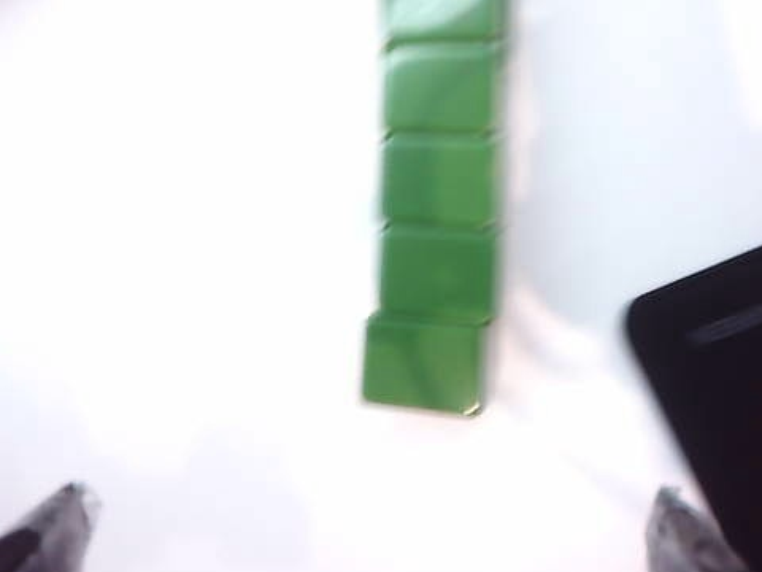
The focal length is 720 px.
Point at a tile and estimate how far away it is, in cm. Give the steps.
Location: (421, 363)
Endpoints: (366, 357), (481, 371)
Apparent size = √((481 - 366)² + (371 - 357)²) = 116 px
Actual size ≈ 4.1 cm
Distance = focal length · actual size / apparent size = 720 · 4.1 / 116 = 25.4 cm
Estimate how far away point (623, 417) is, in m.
0.28
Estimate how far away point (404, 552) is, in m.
0.29
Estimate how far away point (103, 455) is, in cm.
32.1
